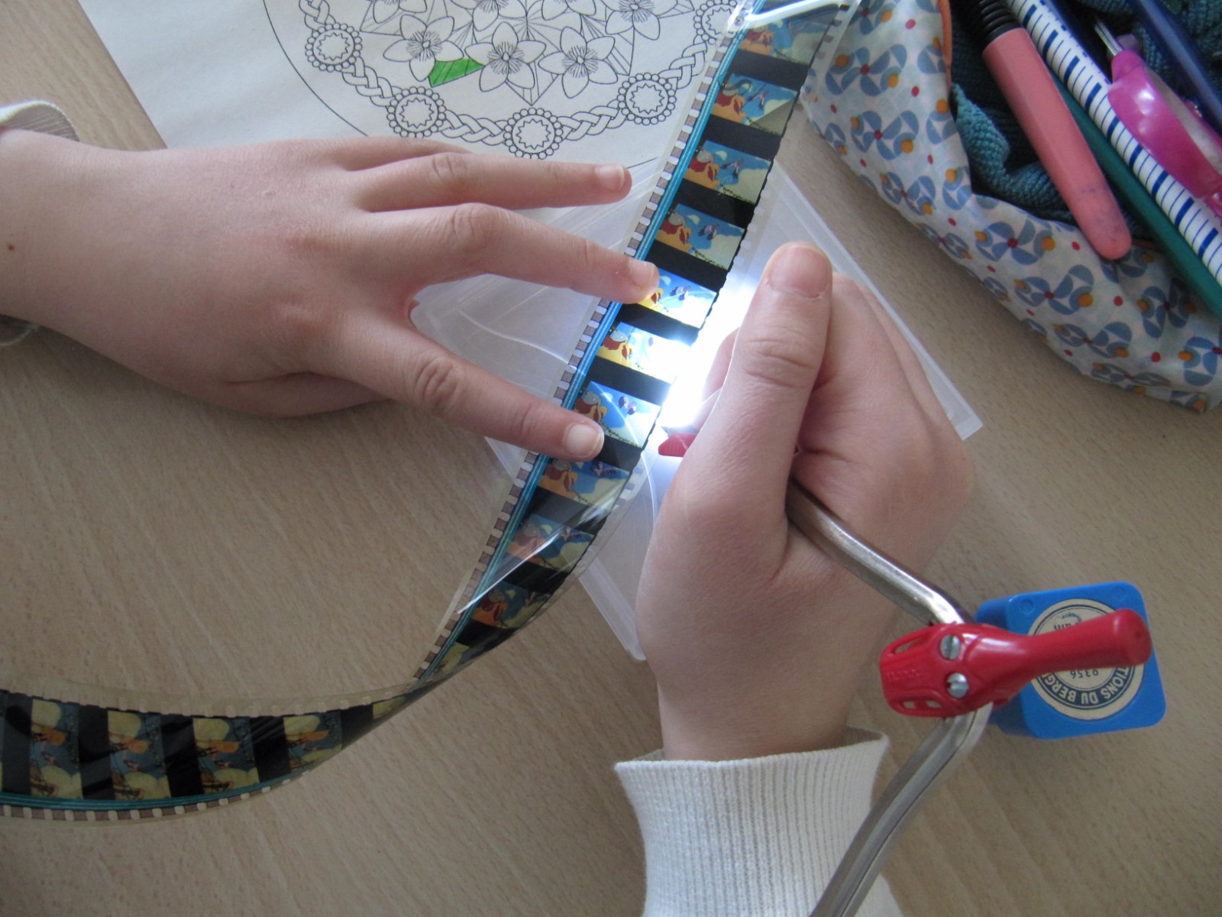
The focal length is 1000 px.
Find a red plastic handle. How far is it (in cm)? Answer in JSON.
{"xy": [999, 662], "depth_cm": 25.7}
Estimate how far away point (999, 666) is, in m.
0.257
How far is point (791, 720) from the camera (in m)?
0.362
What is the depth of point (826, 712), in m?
0.368
